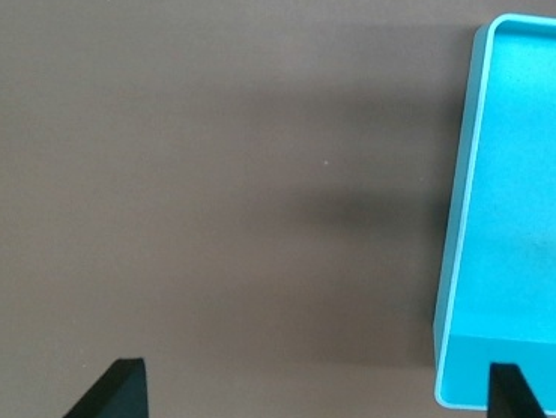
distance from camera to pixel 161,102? Depth: 534 millimeters.
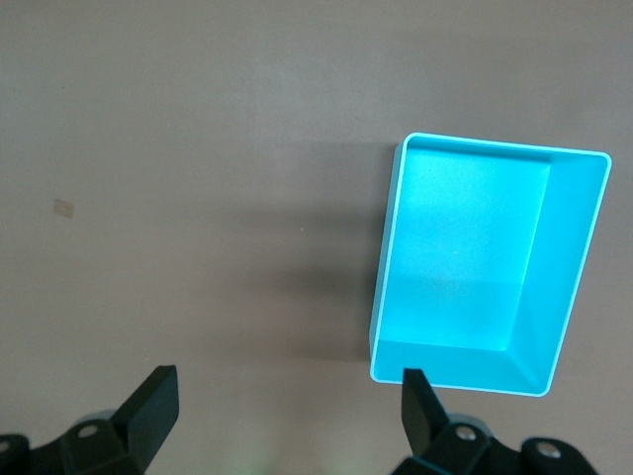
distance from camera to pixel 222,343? Depth: 604 millimeters.
